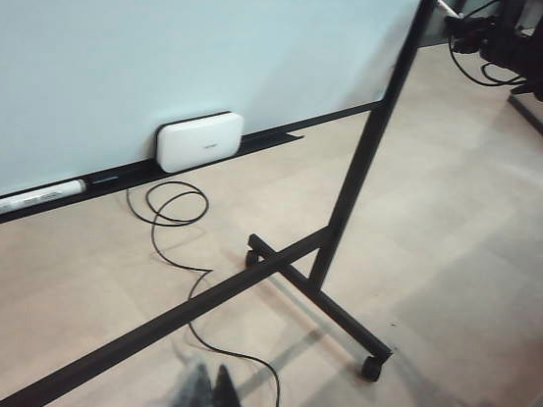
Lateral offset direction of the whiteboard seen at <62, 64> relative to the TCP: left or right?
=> Left.
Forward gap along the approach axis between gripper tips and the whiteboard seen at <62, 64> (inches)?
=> Approx. 14.5 in.
